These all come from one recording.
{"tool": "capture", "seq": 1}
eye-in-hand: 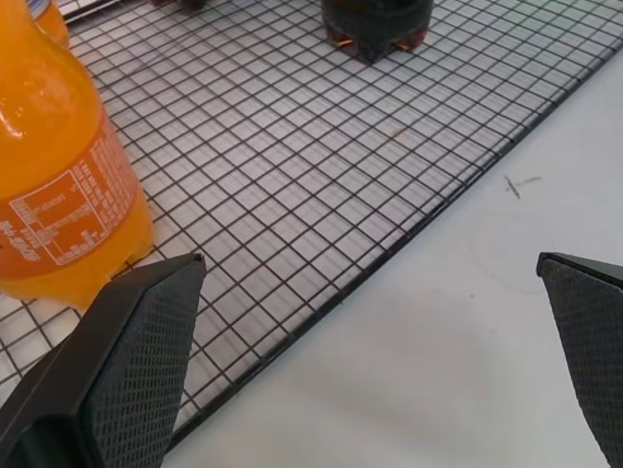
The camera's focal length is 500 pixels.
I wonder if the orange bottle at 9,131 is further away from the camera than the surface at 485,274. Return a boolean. False
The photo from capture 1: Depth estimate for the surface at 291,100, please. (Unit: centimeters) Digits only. 26.1
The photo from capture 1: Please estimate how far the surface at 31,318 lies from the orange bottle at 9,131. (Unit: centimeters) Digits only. 9.0
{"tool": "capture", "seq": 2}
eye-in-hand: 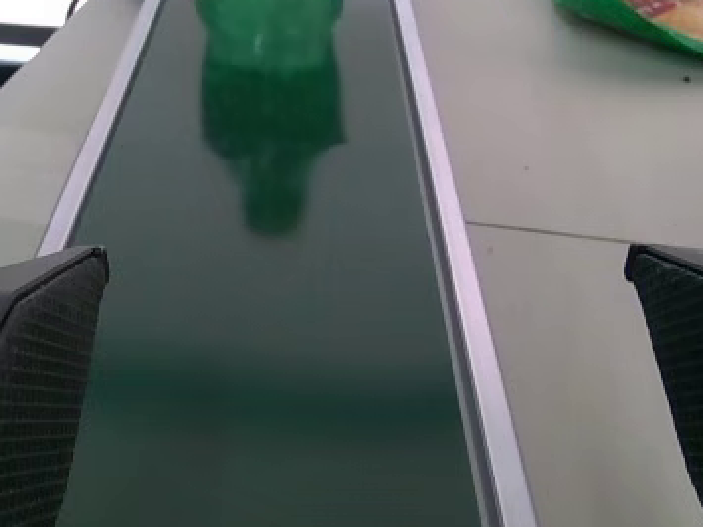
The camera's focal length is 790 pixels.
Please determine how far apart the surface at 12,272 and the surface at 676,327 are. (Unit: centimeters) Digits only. 7.6
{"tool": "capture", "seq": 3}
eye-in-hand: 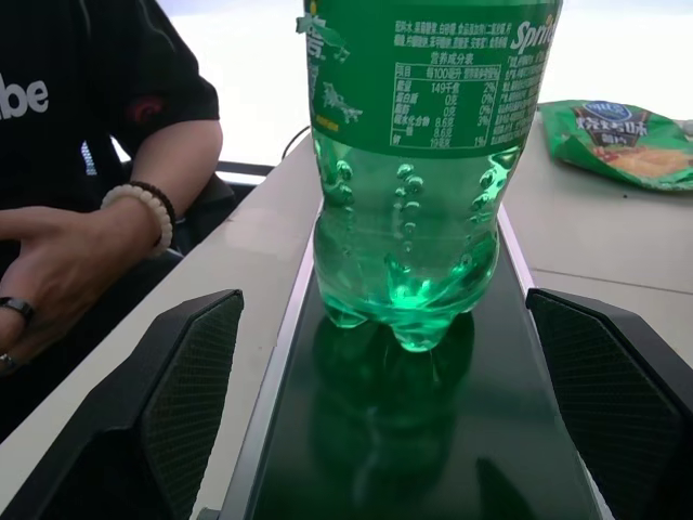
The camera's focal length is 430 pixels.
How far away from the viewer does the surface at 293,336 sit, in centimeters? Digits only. 14.1
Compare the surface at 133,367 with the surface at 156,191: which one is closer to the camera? surface at 133,367
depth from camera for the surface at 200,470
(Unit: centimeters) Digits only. 7.4
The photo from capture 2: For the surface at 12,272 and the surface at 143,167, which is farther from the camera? surface at 143,167
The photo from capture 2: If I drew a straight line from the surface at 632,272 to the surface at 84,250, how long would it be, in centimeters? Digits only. 7.0
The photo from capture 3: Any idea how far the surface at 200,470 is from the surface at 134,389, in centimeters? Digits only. 2.3
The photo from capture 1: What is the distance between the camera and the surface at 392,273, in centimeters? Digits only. 19.5
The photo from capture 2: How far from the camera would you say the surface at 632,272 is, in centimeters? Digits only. 10.5
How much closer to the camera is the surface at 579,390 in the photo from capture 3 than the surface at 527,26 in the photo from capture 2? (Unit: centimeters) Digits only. 33.7
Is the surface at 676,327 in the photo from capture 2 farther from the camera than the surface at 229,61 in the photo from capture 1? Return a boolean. False
